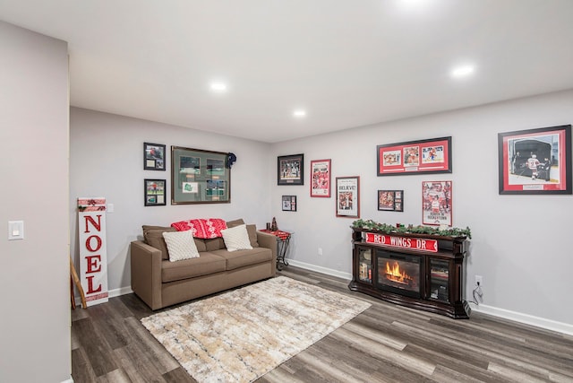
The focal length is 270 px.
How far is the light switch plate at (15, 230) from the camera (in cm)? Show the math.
Opposite edges: (16, 220), (16, 240)
Real size ≈ 13.0 cm
Size in pixels = 240 - 220 = 20 px
Distance = focal length × real size / size in pixels = 270 × 13.0 / 20 = 175.5 cm
